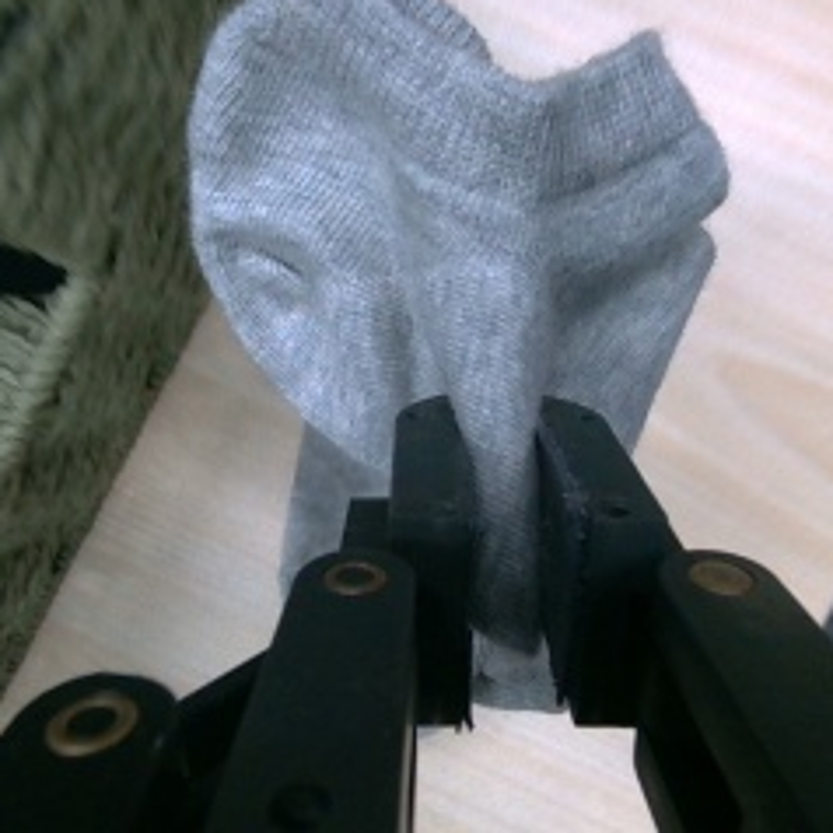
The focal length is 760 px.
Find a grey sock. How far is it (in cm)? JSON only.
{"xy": [456, 243], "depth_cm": 8.8}
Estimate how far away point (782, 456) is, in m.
0.21
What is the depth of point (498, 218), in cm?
8.6
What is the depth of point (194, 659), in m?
0.21
